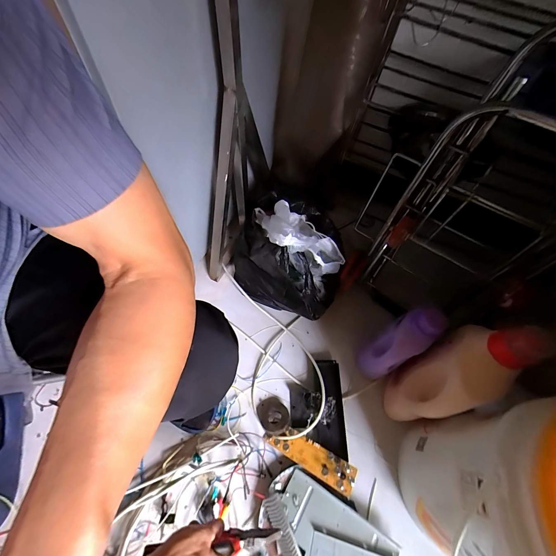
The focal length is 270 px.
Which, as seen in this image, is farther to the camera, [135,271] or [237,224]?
[237,224]

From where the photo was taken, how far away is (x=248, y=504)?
563mm

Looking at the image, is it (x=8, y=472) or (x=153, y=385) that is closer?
(x=153, y=385)

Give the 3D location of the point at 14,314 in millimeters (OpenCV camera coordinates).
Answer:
(-316, 44, 321)

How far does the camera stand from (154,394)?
18.5cm

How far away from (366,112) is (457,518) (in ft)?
2.84

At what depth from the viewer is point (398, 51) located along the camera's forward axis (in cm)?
66.4

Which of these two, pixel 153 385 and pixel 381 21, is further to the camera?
pixel 381 21

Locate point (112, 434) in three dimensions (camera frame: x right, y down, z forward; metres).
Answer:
(-0.101, 0.096, 0.165)

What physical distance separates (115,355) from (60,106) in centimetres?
15.1

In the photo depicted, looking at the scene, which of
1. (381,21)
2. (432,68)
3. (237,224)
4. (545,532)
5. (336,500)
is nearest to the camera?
(545,532)

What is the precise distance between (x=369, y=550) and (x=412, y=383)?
0.32 m

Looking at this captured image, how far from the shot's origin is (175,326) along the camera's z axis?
199mm

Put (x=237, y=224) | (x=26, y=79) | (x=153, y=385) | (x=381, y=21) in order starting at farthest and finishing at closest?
(x=237, y=224)
(x=381, y=21)
(x=153, y=385)
(x=26, y=79)

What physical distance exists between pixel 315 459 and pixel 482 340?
0.41m

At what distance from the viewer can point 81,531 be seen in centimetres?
14.1

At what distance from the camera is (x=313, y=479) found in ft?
1.90

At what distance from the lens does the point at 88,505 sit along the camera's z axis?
14.6cm

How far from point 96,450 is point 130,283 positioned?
0.11 metres

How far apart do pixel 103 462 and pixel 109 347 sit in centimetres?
6.7

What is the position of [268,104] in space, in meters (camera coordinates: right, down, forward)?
(-0.032, -0.565, 0.872)

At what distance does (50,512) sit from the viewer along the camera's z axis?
0.479 feet

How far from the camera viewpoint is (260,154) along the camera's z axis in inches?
27.96
